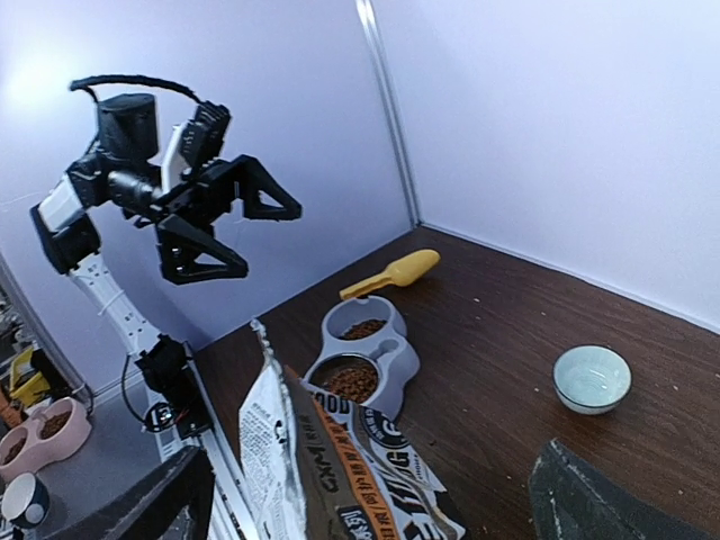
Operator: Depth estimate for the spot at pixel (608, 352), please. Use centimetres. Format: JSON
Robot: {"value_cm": 45.9}
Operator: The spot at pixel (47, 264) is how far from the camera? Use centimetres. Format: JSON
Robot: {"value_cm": 60.4}
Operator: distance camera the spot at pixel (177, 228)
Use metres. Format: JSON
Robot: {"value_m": 0.276}
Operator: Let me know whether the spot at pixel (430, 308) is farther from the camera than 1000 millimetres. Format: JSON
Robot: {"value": false}
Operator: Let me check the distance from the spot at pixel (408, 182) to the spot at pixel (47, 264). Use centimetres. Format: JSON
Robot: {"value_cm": 94.3}
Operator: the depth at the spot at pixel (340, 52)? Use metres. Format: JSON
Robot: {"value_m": 0.849}
